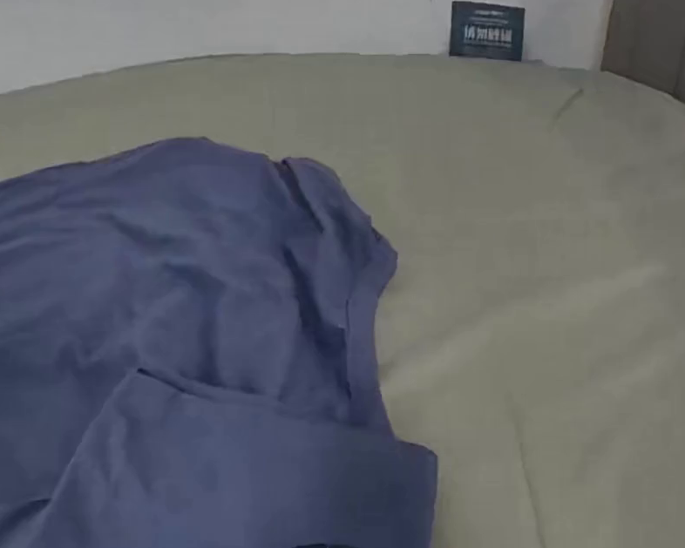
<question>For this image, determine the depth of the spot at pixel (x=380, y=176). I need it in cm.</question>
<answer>approximately 47.8 centimetres</answer>
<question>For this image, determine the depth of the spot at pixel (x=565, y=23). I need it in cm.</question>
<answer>approximately 103.8 centimetres</answer>
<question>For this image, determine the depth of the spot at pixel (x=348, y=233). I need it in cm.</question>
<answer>approximately 35.7 centimetres</answer>
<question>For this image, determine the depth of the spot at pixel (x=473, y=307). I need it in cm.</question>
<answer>approximately 32.8 centimetres</answer>
